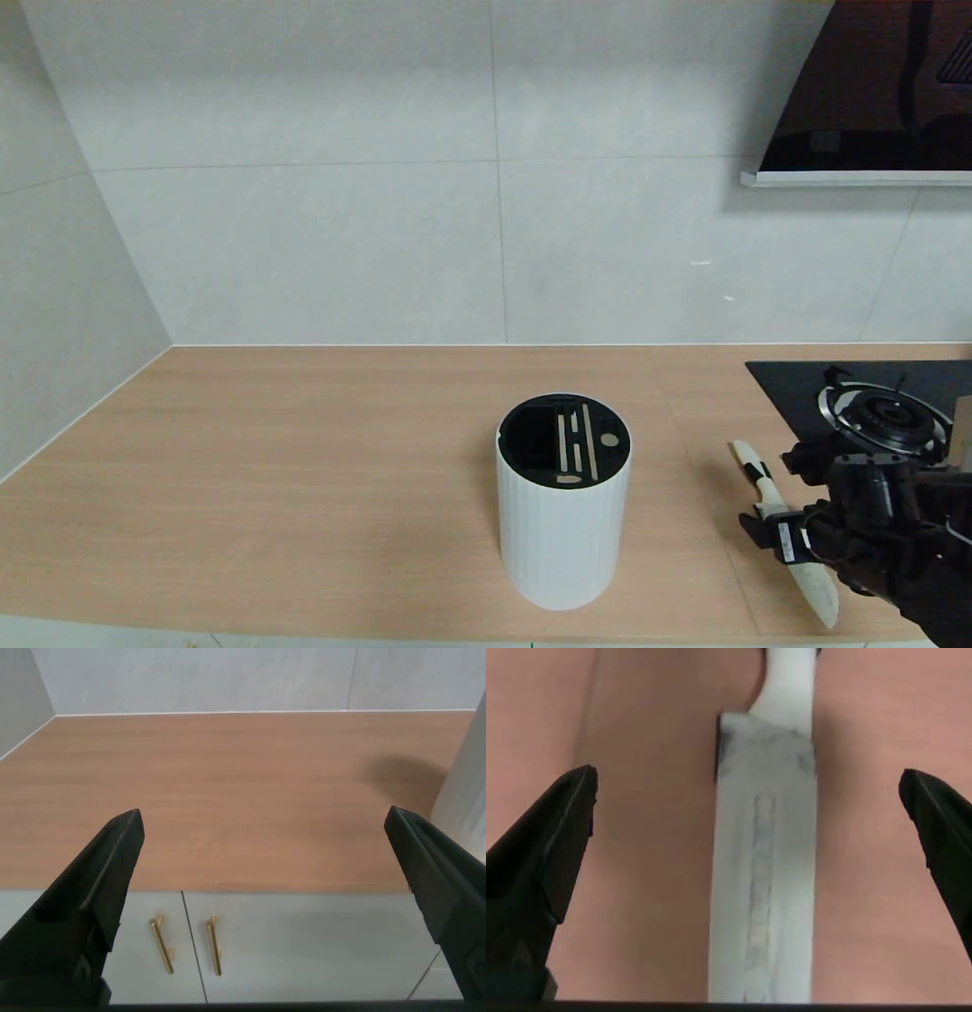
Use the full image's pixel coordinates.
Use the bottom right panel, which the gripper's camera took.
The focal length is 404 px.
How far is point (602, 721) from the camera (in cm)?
18.3
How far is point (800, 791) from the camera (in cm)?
16.7
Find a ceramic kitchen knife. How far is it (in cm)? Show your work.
Pixel: (760, 864)
Endpoints: (716, 783), (817, 786)
Span in the image = sqrt((817 - 716)^2 + (786 - 783)^2) = 101 px
Physical span ≈ 4.3 cm
Distance = focal length * physical span / span in the image = 404 * 4.3 / 101 = 17.2 cm
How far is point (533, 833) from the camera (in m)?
0.094
